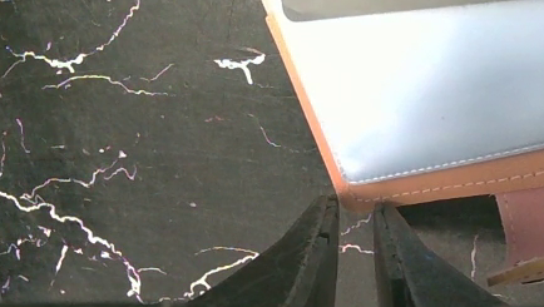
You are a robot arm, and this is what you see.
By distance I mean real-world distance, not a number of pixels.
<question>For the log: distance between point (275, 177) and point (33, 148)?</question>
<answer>101 millimeters.</answer>
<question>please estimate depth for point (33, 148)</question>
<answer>213 millimeters.</answer>
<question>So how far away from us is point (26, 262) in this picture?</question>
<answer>246 millimeters.</answer>
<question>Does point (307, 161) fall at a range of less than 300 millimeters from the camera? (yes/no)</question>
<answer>Yes.</answer>
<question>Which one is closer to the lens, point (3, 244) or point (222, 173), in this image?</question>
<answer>Point (222, 173).</answer>
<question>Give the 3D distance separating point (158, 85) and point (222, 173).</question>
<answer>33 millimeters.</answer>
